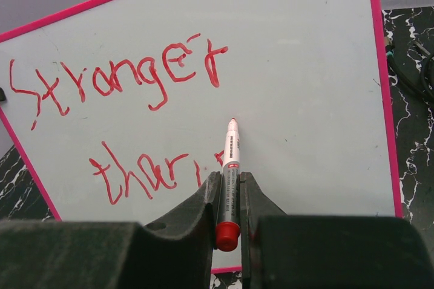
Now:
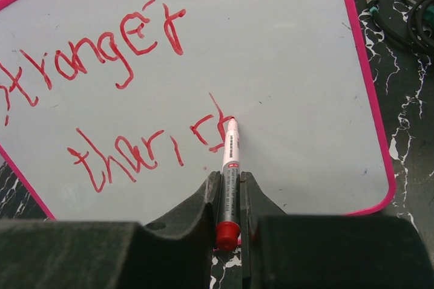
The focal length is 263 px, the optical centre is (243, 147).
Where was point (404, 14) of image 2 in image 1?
[417, 62]
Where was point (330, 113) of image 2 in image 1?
[350, 158]
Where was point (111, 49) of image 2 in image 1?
[149, 73]
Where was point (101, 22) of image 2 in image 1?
[145, 47]
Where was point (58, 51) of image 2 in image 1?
[97, 68]
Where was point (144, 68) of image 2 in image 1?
[179, 94]
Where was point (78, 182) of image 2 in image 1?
[94, 192]
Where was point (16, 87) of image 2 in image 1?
[50, 96]
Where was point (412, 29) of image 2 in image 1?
[425, 78]
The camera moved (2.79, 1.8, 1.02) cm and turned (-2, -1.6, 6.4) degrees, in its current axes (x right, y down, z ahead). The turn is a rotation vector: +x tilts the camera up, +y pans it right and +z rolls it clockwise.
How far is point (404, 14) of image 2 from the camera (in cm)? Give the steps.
Same point in image 1: (417, 62)
Lens distortion: small
Corrected for the turn = (417, 62) rotated by (2, 1.6, -6.4) degrees = (419, 30)
Parallax in y = 30 - 14 = 16 px
Pixels from centre = 30 - 147 = -117 px
Depth = (focal length × move down - pixels from centre × move ahead) / parallax = (263 × 1.8 - (-117) × 1.02) / 16 = (473.4 - (-119.34)) / 16 = 592.74 / 16 = 37.0 cm
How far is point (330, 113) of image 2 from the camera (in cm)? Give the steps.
Same point in image 1: (350, 158)
Lens distortion: small
Corrected for the turn = (350, 158) rotated by (2, 1.6, -6.4) degrees = (359, 136)
Parallax in x = 359 - 330 = 29 px
Pixels from centre = 359 - 243 = 116 px
Depth = (focal length × move right - pixels from centre × move ahead) / parallax = (263 × 2.79 - 116 × 1.02) / 29 = (733.77 - 118.32) / 29 = 615.45 / 29 = 21.2 cm
